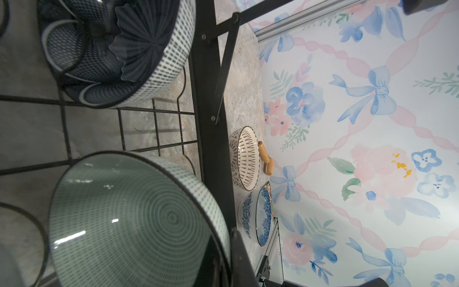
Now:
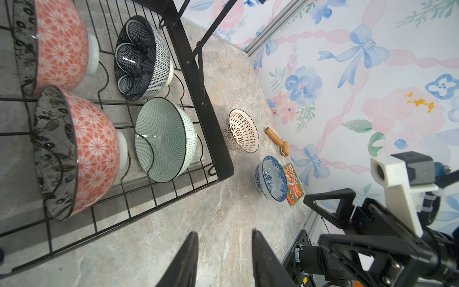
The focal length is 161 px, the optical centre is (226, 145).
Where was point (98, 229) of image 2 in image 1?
out of view
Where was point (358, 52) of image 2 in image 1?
[370, 94]
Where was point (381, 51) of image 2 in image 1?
[390, 102]
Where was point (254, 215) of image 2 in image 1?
hidden
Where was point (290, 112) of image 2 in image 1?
[281, 126]
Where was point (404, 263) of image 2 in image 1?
moved
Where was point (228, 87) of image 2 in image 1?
[234, 81]
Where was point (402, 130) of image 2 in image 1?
[377, 184]
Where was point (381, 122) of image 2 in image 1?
[362, 170]
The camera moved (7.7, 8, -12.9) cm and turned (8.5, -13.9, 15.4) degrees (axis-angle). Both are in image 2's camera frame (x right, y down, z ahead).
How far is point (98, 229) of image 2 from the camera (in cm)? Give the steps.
Match in image 1: out of view, so can't triangulate
Estimated depth ≈ 20.2 cm
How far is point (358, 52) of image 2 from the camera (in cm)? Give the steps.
Match in image 1: (370, 94)
Lens distortion: small, but non-square pixels can throw off triangulation
Estimated depth ≈ 56.1 cm
